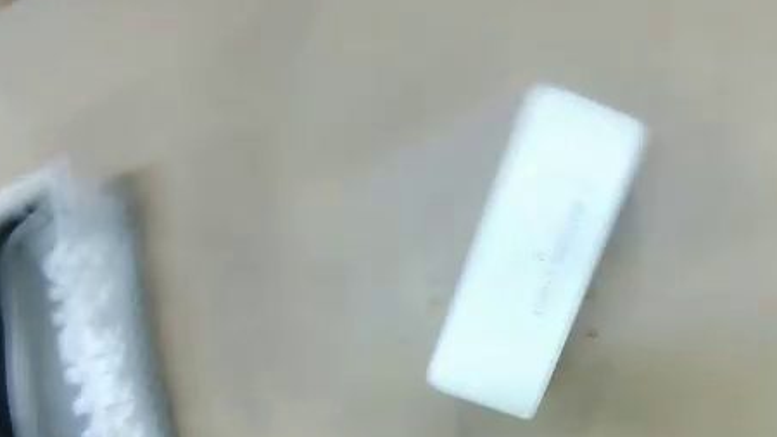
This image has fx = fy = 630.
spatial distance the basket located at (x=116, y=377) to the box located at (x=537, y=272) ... 0.24 meters
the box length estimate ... 0.13 meters
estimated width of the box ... 0.05 meters
